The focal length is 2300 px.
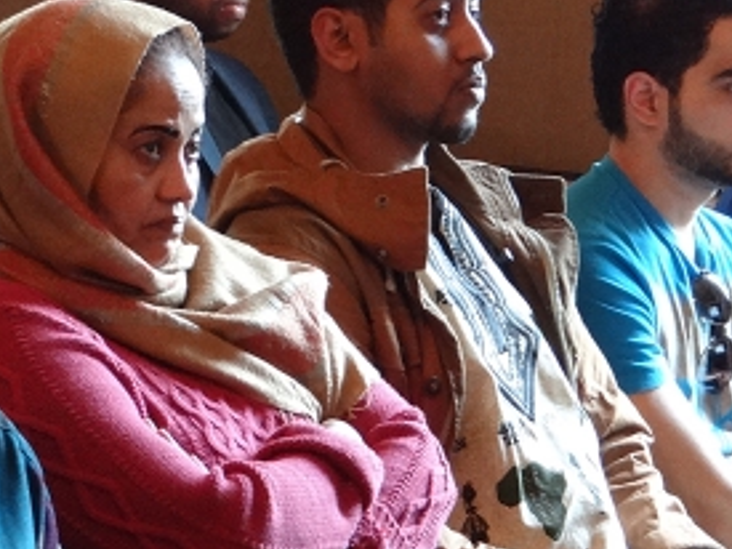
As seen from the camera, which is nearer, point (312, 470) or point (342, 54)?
point (312, 470)

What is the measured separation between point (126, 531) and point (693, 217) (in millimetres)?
1221

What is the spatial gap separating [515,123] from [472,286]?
156cm

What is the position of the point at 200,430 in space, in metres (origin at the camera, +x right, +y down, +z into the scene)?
(-0.15, 0.15, 2.19)

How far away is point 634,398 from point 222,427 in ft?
2.71

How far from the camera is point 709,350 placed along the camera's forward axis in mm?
3025

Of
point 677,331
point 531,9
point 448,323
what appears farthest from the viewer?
point 531,9

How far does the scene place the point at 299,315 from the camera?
232 centimetres

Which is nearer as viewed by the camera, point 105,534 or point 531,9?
point 105,534

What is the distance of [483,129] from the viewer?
420 centimetres

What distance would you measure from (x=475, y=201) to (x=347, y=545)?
71 centimetres

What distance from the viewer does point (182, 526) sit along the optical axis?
6.81ft

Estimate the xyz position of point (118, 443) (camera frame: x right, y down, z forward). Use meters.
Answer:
(-0.22, 0.15, 2.08)

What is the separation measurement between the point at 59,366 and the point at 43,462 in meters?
0.09

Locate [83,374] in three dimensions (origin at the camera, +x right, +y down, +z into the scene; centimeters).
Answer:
(-25, 9, 211)

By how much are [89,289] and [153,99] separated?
20cm

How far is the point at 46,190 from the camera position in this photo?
2.19 meters

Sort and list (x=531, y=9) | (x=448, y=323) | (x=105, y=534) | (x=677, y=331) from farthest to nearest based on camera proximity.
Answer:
(x=531, y=9), (x=677, y=331), (x=448, y=323), (x=105, y=534)

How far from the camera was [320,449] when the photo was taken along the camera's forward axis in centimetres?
221

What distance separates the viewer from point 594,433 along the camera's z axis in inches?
107

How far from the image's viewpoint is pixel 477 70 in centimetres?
274

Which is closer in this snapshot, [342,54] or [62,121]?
[62,121]

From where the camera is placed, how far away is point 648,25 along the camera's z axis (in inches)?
123
